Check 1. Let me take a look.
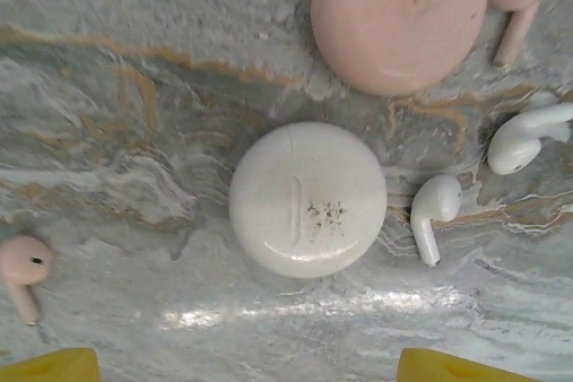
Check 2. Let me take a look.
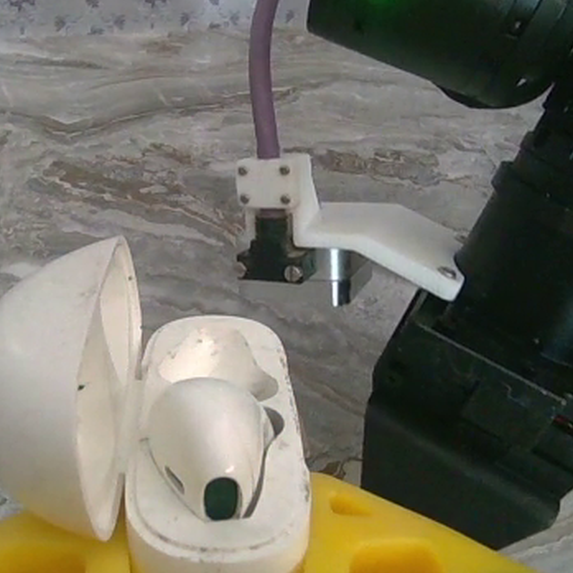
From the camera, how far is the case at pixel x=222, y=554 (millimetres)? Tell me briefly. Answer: The depth is 64 mm.
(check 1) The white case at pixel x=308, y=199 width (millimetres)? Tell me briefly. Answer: About 48 mm, judging by the image.
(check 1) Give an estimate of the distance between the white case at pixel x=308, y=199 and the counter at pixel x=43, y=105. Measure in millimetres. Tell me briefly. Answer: Looks like 86 mm.
